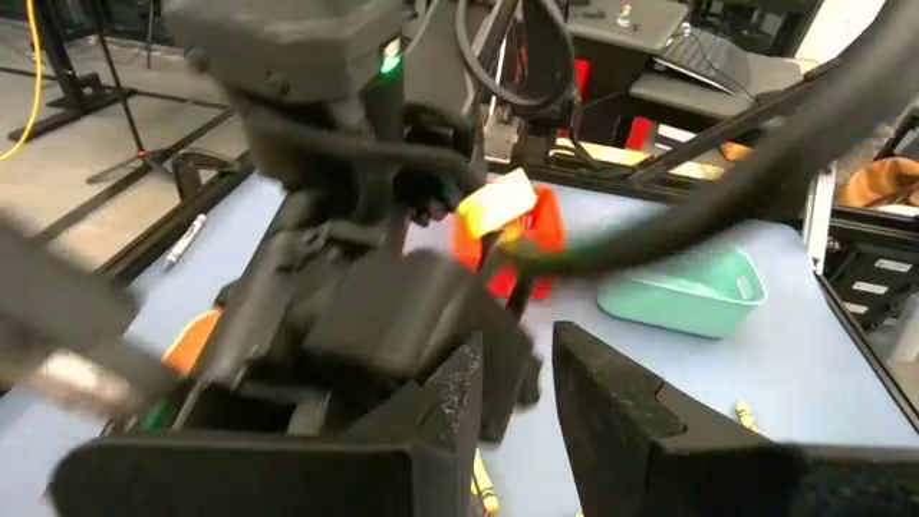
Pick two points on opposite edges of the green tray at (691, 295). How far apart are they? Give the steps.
Real span: about 13.6 cm
Edge pixels: (627, 319), (759, 278)
Span in the image = sqrt((759 - 627)^2 + (319 - 278)^2) = 138 px
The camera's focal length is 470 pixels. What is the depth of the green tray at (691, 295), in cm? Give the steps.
Distance = focal length * real span / span in the image = 470 * 13.6 / 138 = 46.3 cm
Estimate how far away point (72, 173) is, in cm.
202.4
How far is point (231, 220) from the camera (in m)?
0.52
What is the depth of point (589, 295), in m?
0.49
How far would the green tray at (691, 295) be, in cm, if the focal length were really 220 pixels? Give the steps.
Distance = focal length * real span / span in the image = 220 * 13.6 / 138 = 21.7 cm
